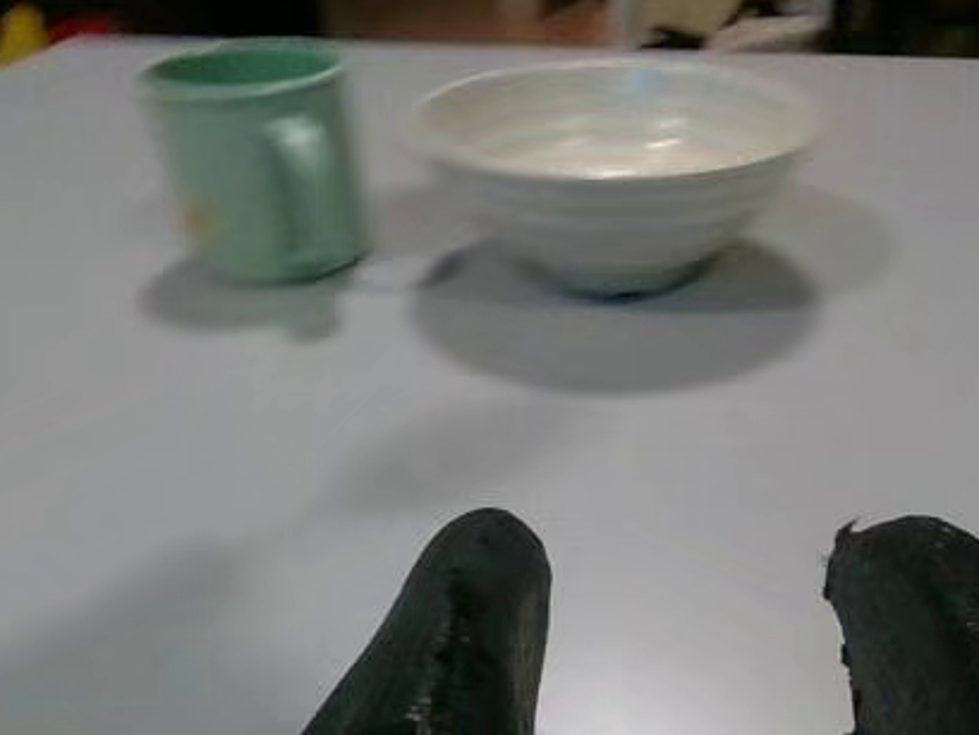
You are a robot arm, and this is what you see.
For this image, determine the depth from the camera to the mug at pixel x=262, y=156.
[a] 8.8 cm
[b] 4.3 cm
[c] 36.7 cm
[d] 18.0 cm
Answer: [c] 36.7 cm
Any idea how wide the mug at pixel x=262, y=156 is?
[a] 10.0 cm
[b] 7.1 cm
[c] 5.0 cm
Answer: [b] 7.1 cm
